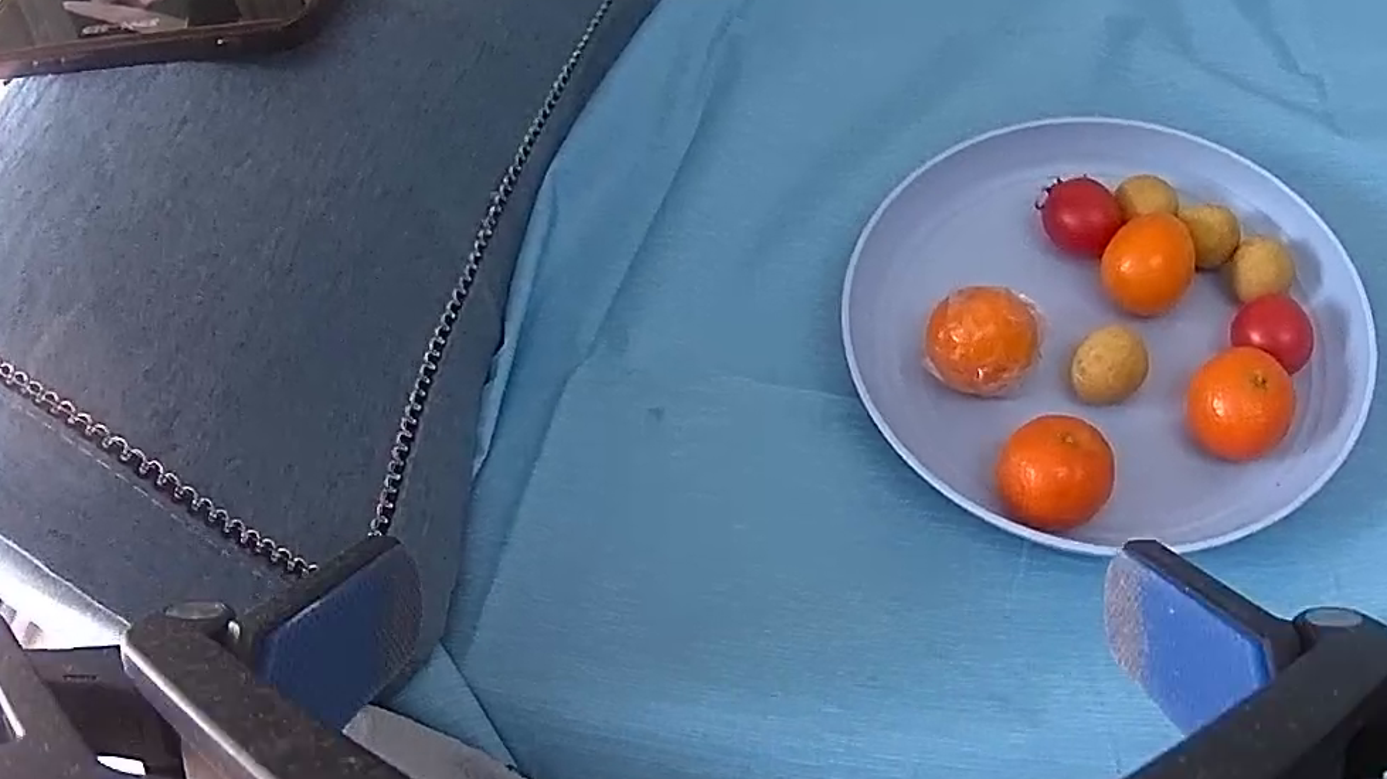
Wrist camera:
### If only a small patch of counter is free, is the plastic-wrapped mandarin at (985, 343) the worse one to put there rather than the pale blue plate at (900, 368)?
no

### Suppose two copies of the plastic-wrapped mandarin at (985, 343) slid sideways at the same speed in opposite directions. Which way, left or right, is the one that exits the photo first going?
right

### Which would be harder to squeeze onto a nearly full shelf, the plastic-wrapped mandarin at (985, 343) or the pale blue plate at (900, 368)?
the pale blue plate

